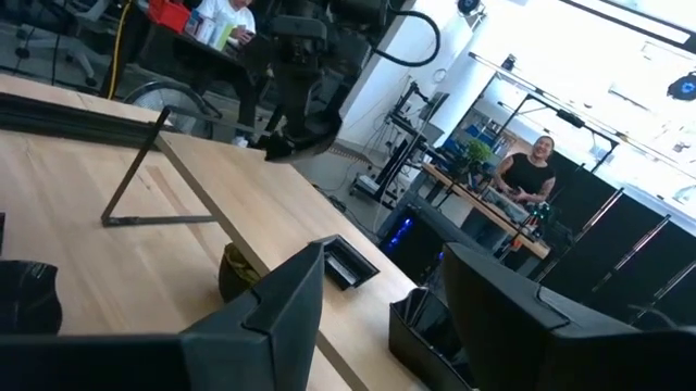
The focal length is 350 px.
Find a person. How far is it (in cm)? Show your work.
Pixel: (534, 173)
Endpoints: (495, 171), (551, 169)
Size in the image = sqrt((551 - 495)^2 + (171 - 169)^2) = 56 px
True size: about 50.6 cm
Distance = focal length * true size / size in the image = 350 * 50.6 / 56 = 316.2 cm
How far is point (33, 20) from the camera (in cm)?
264.6
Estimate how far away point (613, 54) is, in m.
3.912
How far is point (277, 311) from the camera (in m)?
0.064
